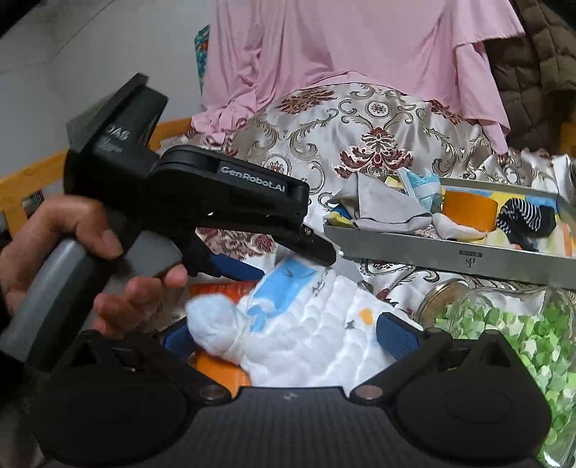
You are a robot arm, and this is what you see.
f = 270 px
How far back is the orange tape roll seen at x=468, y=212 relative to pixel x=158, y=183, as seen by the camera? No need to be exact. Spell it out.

one hundred forty-two millimetres

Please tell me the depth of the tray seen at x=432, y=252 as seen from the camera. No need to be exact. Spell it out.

two hundred forty-two millimetres

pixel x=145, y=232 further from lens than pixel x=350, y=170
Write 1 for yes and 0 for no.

0

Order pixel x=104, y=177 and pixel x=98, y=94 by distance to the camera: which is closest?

pixel x=104, y=177

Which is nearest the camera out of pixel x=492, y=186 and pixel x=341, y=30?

pixel x=492, y=186

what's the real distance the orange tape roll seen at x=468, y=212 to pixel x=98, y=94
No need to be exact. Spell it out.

two thousand forty-seven millimetres

